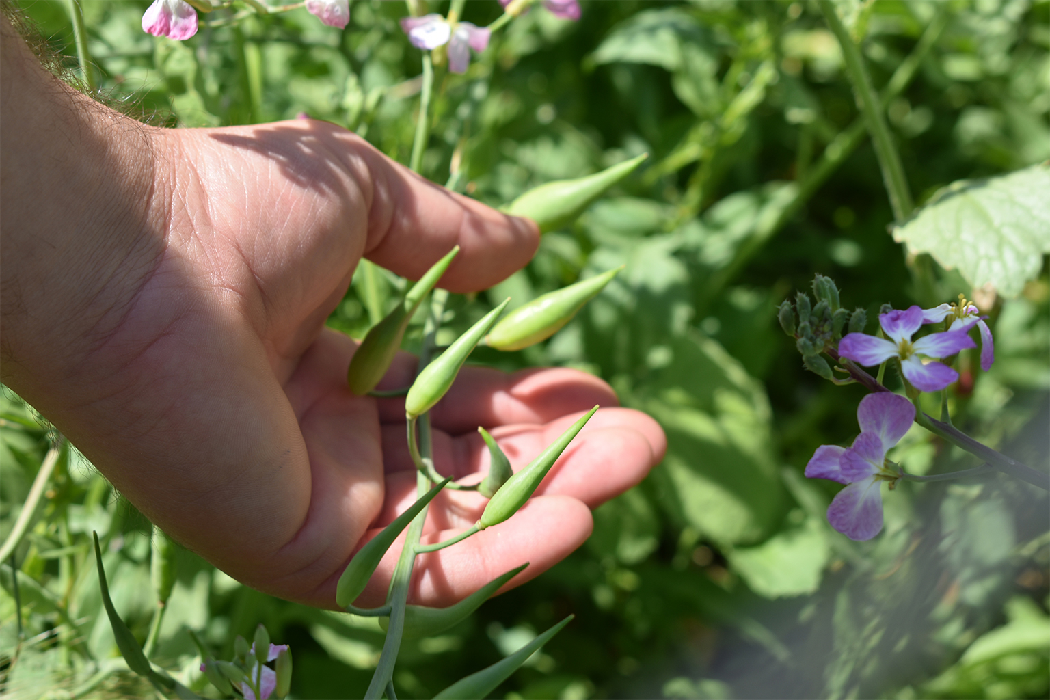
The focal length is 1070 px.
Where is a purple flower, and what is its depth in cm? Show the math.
Pixel: (863, 464)
Edge pixels: (840, 531), (889, 392)
Span in the image = √((889 - 840)² + (531 - 392)²) = 147 px
Real span ≈ 2.9 cm
Distance = focal length · real span / span in the image = 1070 · 2.9 / 147 = 21.1 cm
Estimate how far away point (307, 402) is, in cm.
30.4
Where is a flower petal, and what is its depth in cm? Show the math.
Pixel: (866, 348)
Edge pixels: (839, 345), (897, 353)
Span in the image = √((897 - 839)² + (353 - 345)²) = 59 px
Real span ≈ 1.1 cm
Distance = focal length · real span / span in the image = 1070 · 1.1 / 59 = 19.9 cm
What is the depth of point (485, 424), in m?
0.322
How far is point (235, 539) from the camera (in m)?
0.252
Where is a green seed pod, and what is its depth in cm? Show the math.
Pixel: (391, 333)
Edge pixels: (350, 389), (456, 246)
Span in the image = √((456 - 350)² + (389 - 246)²) = 178 px
Real span ≈ 4.7 cm
Distance = focal length · real span / span in the image = 1070 · 4.7 / 178 = 28.3 cm
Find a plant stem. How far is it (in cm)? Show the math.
Pixel: (423, 115)
Edge pixels: (416, 171), (429, 52)
Span in the image = √((429 - 416)² + (171 - 52)²) = 120 px
Real span ≈ 3.4 cm
Distance = focal length · real span / span in the image = 1070 · 3.4 / 120 = 30.3 cm
